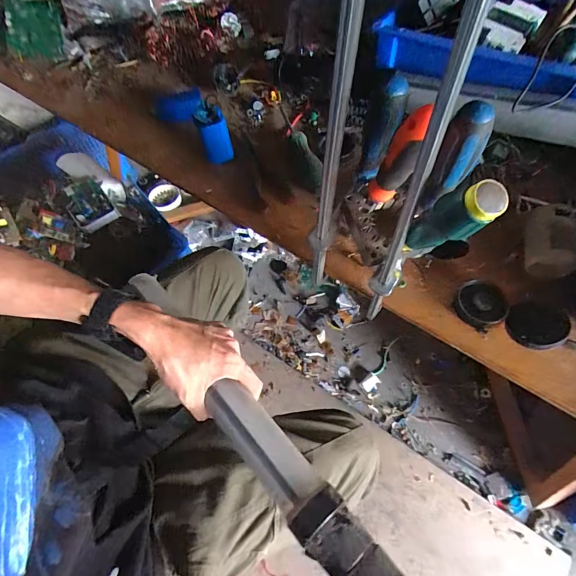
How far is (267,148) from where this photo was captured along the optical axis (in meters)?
0.519

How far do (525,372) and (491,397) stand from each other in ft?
2.642

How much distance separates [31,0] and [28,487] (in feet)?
2.755

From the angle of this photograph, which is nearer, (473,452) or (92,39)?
(92,39)

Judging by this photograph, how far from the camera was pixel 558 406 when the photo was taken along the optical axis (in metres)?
0.341

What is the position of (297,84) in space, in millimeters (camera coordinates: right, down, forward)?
(15, -317, 547)

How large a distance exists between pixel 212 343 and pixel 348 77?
286mm

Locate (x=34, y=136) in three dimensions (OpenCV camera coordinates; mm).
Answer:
(-885, -529, 1230)

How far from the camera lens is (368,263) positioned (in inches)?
13.01

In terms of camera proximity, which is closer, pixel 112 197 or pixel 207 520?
pixel 207 520

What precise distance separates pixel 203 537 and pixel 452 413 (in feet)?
2.801

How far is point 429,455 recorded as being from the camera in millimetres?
971

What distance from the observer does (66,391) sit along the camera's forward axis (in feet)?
1.490

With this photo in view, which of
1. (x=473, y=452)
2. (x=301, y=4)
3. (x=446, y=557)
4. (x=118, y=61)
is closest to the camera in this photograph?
(x=301, y=4)

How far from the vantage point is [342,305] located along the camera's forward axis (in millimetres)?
1177

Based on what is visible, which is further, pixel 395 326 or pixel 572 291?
pixel 395 326

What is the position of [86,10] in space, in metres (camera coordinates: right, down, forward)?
(-0.377, -0.518, 0.656)

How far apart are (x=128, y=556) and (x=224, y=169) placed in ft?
1.642

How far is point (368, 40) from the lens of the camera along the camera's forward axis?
47.2 cm

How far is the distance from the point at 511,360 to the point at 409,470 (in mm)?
724

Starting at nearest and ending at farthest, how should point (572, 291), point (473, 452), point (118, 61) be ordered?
point (572, 291), point (118, 61), point (473, 452)

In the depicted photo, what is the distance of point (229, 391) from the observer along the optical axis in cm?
38.6

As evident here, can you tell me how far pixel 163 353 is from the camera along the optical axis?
0.372 metres
